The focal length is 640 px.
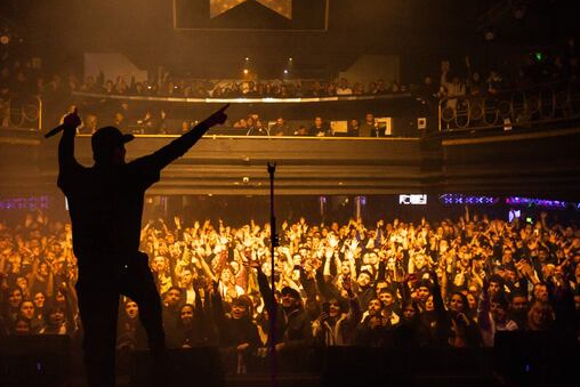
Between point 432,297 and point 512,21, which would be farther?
point 512,21

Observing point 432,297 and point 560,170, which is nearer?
point 432,297

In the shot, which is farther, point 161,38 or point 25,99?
point 161,38

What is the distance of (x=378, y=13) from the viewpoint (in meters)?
13.7

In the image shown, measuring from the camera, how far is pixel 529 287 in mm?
7505

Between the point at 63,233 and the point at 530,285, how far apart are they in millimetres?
6826

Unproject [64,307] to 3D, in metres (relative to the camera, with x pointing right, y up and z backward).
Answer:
(-2.13, -1.08, -6.02)

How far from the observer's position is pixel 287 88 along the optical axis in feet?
43.9

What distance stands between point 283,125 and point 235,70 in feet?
7.11

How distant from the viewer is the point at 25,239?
979 cm

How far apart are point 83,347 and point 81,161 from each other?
358 inches

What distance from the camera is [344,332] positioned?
5676 mm

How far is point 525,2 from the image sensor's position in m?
11.6

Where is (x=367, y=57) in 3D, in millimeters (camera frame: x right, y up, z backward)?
(1733, 3068, -14493)

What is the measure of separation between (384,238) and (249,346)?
20.0ft

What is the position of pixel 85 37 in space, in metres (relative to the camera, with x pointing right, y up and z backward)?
(-4.44, 3.39, -13.52)

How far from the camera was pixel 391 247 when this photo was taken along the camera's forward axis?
9.67m

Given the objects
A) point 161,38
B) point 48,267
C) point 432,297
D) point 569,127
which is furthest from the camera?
point 161,38

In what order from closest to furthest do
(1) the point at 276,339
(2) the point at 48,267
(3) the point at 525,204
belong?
(1) the point at 276,339 < (2) the point at 48,267 < (3) the point at 525,204

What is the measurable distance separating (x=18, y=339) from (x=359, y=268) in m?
6.26

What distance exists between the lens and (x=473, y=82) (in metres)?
11.7

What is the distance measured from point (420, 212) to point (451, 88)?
10.3 feet

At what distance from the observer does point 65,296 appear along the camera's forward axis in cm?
593
